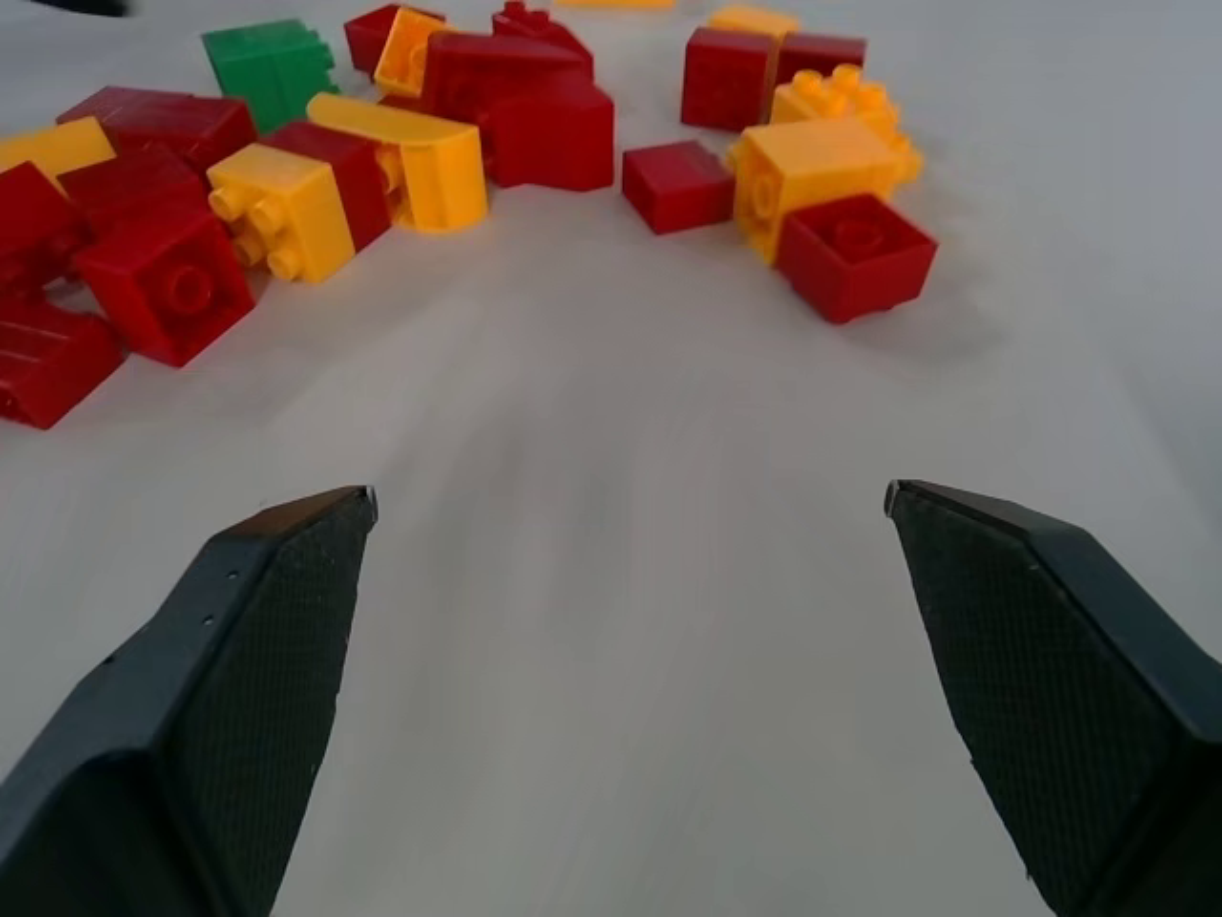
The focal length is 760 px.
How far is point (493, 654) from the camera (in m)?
0.15
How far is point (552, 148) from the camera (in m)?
0.25
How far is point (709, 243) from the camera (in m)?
0.24
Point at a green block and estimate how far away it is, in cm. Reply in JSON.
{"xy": [273, 65], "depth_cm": 26.9}
